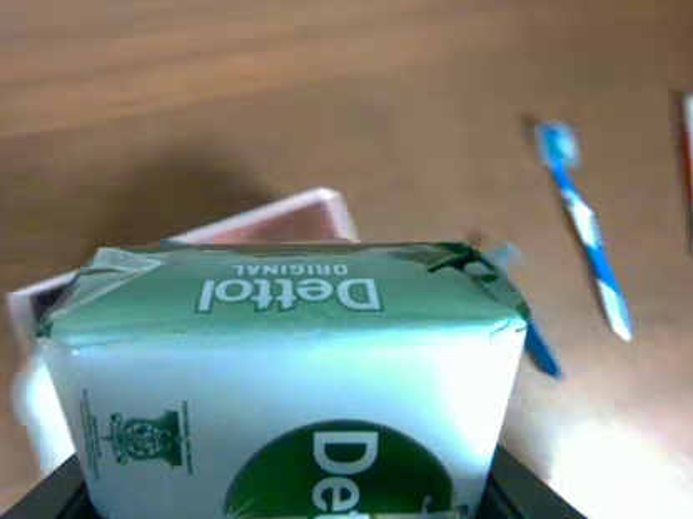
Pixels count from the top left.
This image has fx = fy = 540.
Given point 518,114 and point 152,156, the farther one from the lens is point 518,114.
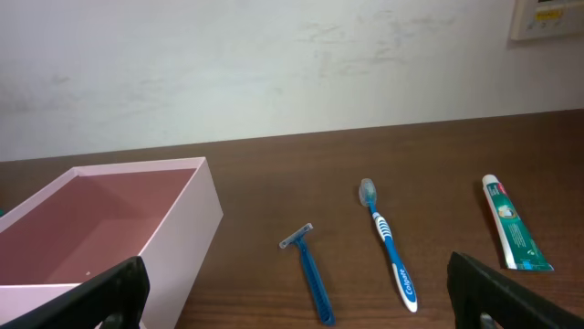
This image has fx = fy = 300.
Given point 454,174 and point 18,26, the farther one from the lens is point 18,26.
